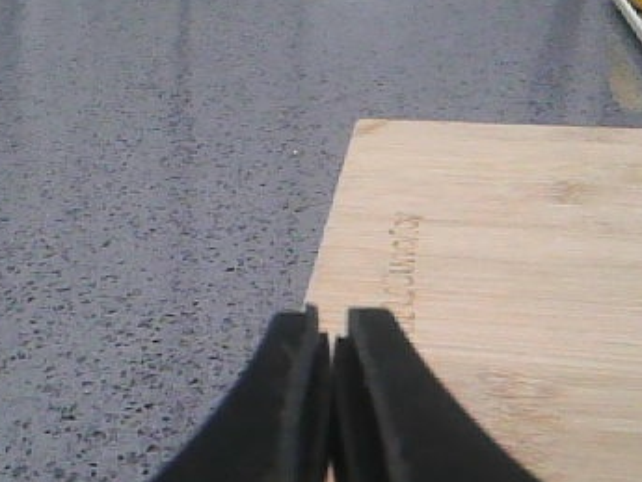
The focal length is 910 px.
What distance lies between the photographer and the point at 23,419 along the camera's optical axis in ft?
0.79

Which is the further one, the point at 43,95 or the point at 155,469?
the point at 43,95

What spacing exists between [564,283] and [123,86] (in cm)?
28.7

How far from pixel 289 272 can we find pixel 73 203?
0.10 meters

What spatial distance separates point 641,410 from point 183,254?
161 millimetres

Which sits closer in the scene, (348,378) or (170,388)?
(348,378)

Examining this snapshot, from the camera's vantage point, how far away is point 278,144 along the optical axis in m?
0.40

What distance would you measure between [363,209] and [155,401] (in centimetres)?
9.9

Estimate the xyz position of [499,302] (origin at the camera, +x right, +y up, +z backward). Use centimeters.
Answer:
(5.0, -1.7, -25.7)

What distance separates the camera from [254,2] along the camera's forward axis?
2.054ft

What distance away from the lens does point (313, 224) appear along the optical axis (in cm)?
33.3

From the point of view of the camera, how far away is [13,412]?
0.24 metres

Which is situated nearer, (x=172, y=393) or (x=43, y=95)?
(x=172, y=393)

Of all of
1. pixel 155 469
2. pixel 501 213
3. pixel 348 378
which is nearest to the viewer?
pixel 348 378

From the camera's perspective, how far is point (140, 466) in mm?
226

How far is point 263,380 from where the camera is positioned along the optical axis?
10.2cm

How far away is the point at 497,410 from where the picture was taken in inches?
8.53

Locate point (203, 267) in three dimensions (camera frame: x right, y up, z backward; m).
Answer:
(-0.039, -0.009, -0.308)

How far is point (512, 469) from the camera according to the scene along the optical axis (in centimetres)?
8.1

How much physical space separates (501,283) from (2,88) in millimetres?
316

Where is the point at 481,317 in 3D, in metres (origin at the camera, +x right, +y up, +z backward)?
(0.043, -0.021, -0.250)

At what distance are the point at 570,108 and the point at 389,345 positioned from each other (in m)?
0.35

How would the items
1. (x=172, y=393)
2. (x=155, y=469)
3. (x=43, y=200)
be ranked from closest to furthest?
(x=155, y=469) < (x=172, y=393) < (x=43, y=200)
